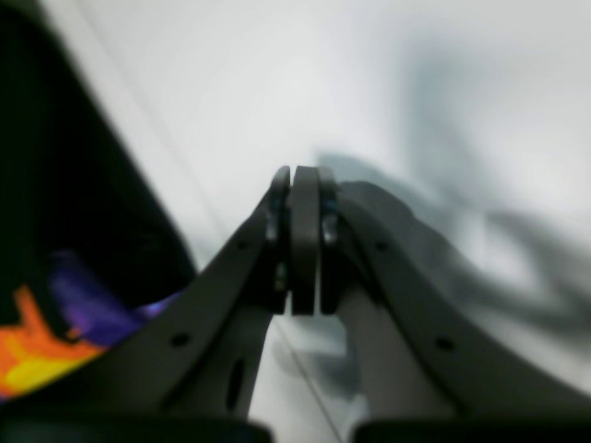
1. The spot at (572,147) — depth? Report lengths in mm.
98mm.
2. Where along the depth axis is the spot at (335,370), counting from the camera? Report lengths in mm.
148mm.
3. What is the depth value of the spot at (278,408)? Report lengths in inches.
6.5in.
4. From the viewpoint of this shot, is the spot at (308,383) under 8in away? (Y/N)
Y.
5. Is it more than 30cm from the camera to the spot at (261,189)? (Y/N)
N.
